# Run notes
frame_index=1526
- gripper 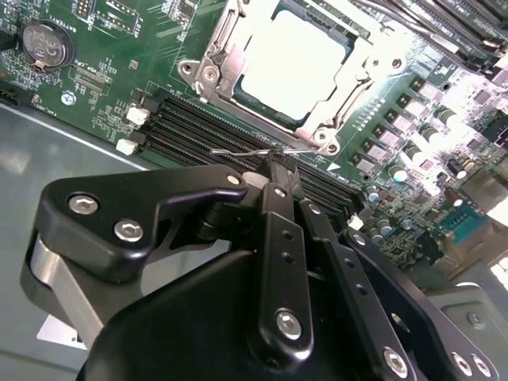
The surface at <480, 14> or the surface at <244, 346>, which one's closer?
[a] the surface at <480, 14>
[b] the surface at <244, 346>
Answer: b
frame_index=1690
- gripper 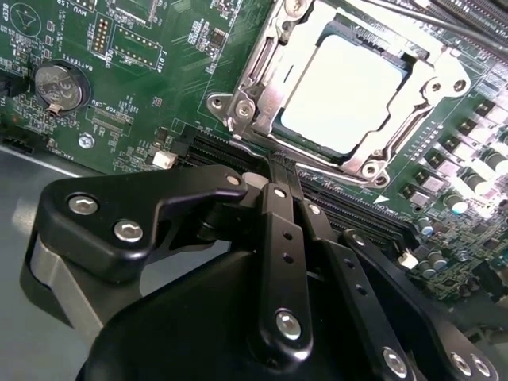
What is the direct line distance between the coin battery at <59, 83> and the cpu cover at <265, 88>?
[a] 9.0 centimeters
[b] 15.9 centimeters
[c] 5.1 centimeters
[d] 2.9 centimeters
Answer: a
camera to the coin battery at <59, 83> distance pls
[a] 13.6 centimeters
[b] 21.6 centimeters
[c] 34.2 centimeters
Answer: a
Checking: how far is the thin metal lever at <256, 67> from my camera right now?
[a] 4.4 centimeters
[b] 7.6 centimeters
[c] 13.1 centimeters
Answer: c
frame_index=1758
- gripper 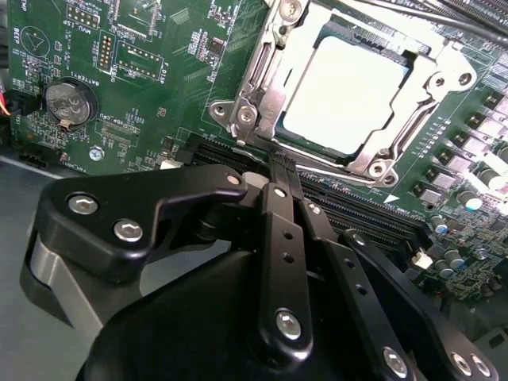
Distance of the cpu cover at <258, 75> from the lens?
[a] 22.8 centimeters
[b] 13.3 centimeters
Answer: b
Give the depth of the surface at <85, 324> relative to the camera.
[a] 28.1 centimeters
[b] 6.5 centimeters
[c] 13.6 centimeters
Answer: b
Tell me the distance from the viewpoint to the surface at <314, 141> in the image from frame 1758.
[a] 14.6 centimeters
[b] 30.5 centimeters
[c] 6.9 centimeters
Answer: a
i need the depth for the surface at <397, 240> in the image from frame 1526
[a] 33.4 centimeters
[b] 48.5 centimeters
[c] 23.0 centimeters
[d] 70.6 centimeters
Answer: c
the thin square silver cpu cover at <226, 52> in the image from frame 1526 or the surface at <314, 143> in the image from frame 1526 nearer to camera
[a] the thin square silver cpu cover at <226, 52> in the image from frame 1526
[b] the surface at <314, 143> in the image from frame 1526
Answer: a
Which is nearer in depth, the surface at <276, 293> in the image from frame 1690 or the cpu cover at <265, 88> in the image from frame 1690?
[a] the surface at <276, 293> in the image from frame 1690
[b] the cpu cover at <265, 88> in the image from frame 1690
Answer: a
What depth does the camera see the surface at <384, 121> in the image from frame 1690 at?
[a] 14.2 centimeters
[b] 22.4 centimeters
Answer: a
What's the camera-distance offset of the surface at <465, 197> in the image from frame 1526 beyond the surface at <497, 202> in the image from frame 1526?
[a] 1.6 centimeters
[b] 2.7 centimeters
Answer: b
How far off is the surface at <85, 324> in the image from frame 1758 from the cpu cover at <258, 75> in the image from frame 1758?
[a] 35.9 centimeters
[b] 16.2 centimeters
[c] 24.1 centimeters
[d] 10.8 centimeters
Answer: d
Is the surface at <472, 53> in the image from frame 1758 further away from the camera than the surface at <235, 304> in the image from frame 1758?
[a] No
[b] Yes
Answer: b
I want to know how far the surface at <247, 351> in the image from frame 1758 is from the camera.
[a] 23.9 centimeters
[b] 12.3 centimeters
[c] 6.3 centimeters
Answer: c
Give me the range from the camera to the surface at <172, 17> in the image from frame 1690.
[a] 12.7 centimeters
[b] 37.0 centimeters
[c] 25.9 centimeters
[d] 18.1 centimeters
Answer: a
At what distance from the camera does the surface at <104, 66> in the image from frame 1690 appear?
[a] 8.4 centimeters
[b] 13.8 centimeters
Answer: b
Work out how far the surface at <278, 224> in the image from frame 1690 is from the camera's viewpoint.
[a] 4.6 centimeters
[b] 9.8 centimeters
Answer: b
